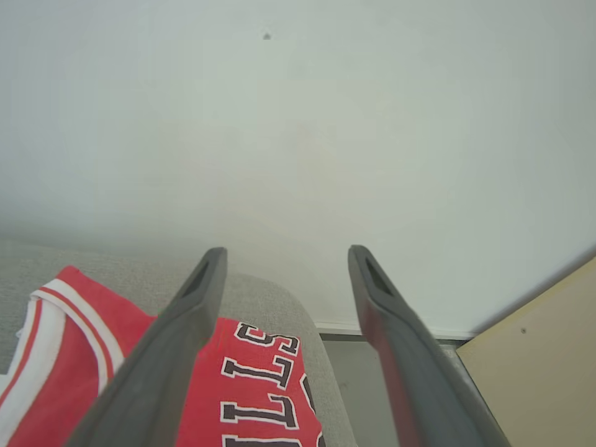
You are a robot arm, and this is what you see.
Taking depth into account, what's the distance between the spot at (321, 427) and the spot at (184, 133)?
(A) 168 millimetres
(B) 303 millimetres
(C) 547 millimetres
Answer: (B) 303 millimetres
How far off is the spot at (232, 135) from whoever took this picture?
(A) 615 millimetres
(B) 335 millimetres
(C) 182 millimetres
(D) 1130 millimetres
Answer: (B) 335 millimetres
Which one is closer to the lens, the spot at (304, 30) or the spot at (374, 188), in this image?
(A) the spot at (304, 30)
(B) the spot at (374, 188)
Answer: (A) the spot at (304, 30)
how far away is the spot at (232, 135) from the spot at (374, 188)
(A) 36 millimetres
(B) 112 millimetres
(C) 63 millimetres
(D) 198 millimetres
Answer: (D) 198 millimetres
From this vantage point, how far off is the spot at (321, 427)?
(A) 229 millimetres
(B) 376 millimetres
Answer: (A) 229 millimetres
